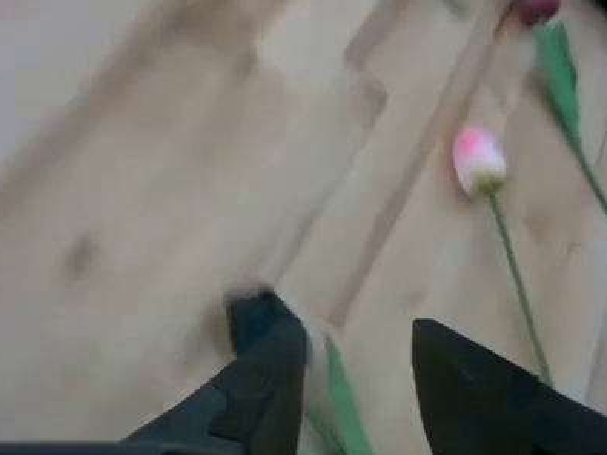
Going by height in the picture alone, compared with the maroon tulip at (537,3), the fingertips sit lower.
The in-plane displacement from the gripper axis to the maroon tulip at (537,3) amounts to 7 in to the right and 4 in up.
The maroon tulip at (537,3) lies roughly 16 in from the fingertips.
